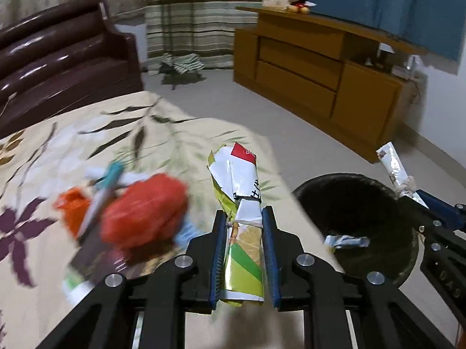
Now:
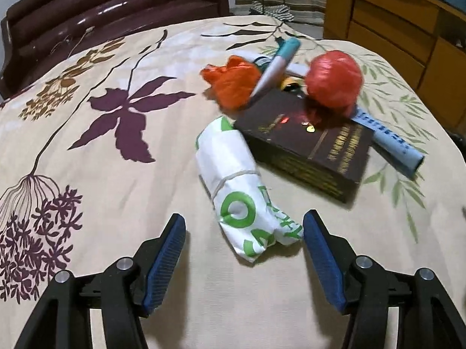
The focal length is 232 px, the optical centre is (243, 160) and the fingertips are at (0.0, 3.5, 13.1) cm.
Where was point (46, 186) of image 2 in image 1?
out of view
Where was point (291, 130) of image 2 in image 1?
[105, 271]
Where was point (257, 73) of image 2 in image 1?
[85, 210]
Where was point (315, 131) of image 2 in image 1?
[127, 267]
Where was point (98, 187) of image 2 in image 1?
[8, 305]
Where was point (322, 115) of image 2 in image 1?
[134, 250]
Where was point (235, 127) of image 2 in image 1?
[72, 264]
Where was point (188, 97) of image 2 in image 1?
[52, 225]
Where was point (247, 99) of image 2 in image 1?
[77, 237]
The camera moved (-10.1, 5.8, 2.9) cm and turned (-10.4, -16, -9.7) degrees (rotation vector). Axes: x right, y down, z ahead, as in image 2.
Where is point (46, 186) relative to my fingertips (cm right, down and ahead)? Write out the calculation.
Same point in image 1: out of view, so can't triangulate
Depth ≈ 14.5 cm
Right of the camera ≈ -17.1 cm
Down from the camera ≈ 2.3 cm
Offset = (right, down, depth) − fingertips = (-17.1, 2.3, 14.5) − (0.0, 3.5, 13.1) = (-17.1, -1.2, 1.4) cm
Between the fingers? no
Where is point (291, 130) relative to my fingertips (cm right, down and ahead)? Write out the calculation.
Same point in image 1: (105, 271)
Lens distortion: too large to triangulate
Depth ≈ 14.5 cm
Right of the camera = (x − centre x) × depth ÷ focal length = (291 − 243) × 14.5 ÷ 232 = 3.0 cm
Down from the camera = (y − centre y) × depth ÷ focal length = (130 − 160) × 14.5 ÷ 232 = -1.9 cm
Offset = (right, down, depth) − fingertips = (3.0, -1.9, 14.5) − (0.0, 3.5, 13.1) = (3.0, -5.4, 1.4) cm
Between the fingers? no
